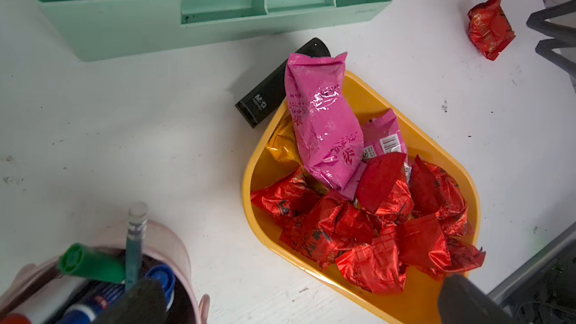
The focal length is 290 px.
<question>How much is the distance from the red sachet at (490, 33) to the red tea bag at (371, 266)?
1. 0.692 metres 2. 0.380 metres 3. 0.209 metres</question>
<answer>2</answer>
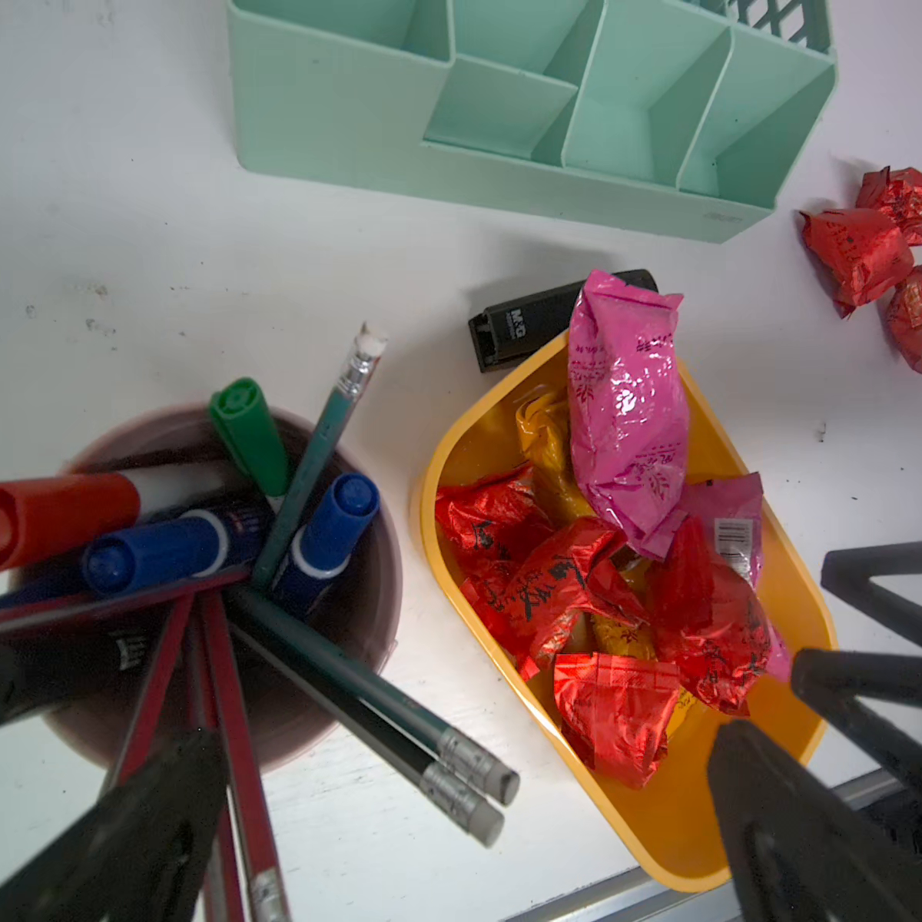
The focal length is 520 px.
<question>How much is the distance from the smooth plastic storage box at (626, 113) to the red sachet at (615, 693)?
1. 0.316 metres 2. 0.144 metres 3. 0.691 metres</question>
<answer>1</answer>
